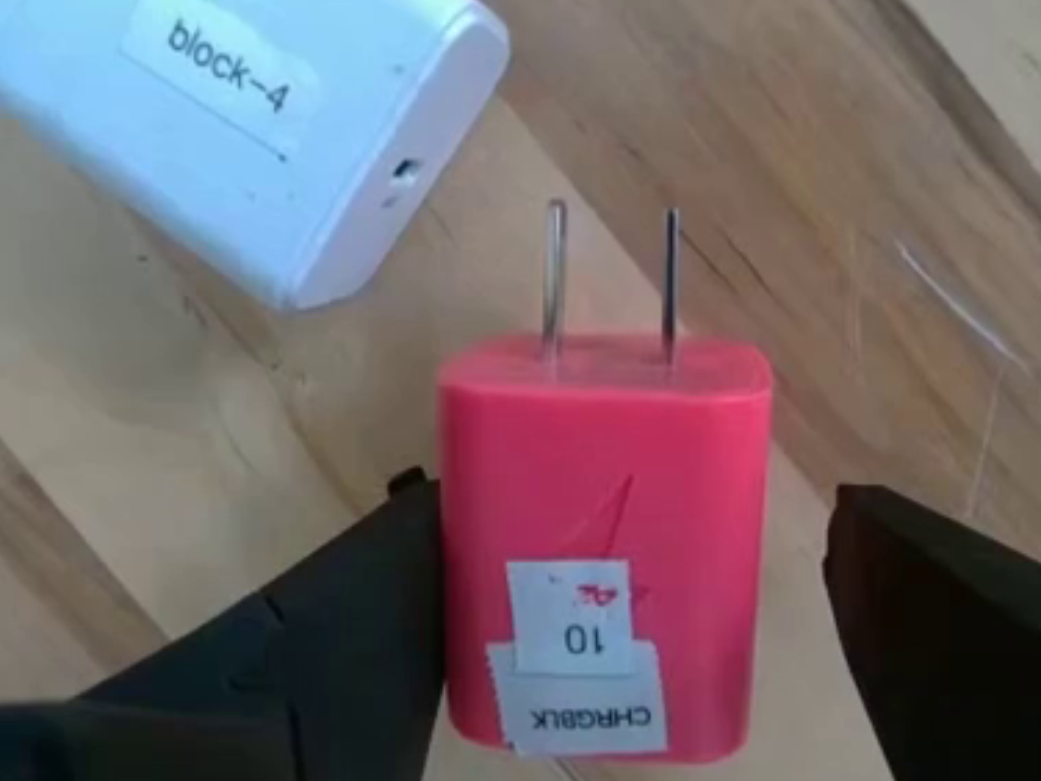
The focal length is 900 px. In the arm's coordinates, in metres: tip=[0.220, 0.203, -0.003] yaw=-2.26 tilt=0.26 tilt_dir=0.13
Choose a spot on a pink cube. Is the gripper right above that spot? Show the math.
Pink cube: at (607, 544)
Where the gripper would land: (651, 508)
Error right in the picture ≈ -0.002 m
Error up in the picture ≈ 0.004 m
Picture right, in the arm's axes = (cos(yaw), sin(yaw)) = (cos(-2.26), sin(-2.26)) = (-0.636, -0.772)
Picture up, in the arm's axes = (-sin(yaw), cos(yaw)) = (0.772, -0.636)
Move = error right × picture right + error up × picture up = -0.002 × (-0.636, -0.772) + 0.004 × (0.772, -0.636) = (0.004, -0.001) m
Goal = tip + move = (0.220, 0.203) + (0.004, -0.001) = (0.224, 0.202) m
Length of the move = √(0.004² + (-0.001)²) = 0.004 m
Lined up (within 0.02 m)? 0.004 < 0.02, so yes
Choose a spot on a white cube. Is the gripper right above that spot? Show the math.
White cube: at (233, 90)
Where the gripper would land: (651, 508)
Error right in the picture ≈ -0.039 m
Error up in the picture ≈ 0.048 m
Picture right, in the arm's axes = (cos(yaw), sin(yaw)) = (cos(-2.26), sin(-2.26)) = (-0.636, -0.772)
Picture up, in the arm's axes = (-sin(yaw), cos(yaw)) = (0.772, -0.636)
Move = error right × picture right + error up × picture up = -0.039 × (-0.636, -0.772) + 0.048 × (0.772, -0.636) = (0.062, 0.000) m
Goal = tip + move = (0.220, 0.203) + (0.062, 0.000) = (0.282, 0.203) m
Length of the move = √(0.062² + 0.000²) = 0.062 m
Lined up (within 0.02 m)? 0.062 ≥ 0.02, so no
